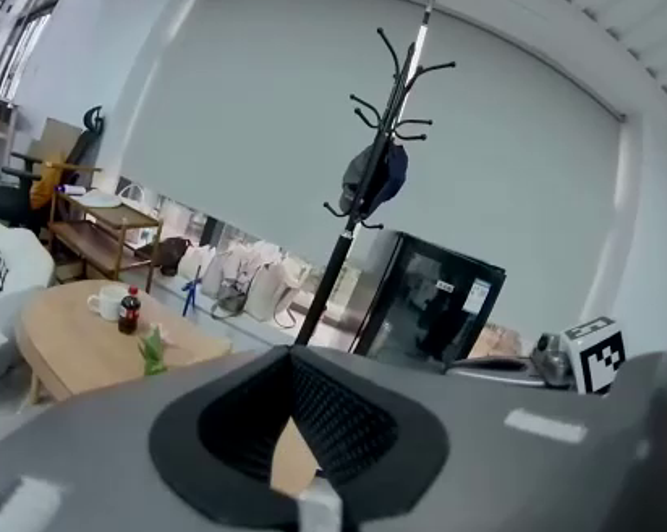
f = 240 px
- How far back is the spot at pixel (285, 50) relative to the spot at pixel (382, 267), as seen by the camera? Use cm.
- 29.8cm
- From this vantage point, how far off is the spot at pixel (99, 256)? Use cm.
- 86.5cm
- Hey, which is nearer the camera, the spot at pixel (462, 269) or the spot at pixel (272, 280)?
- the spot at pixel (462, 269)
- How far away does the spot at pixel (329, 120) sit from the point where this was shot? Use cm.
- 122.6cm
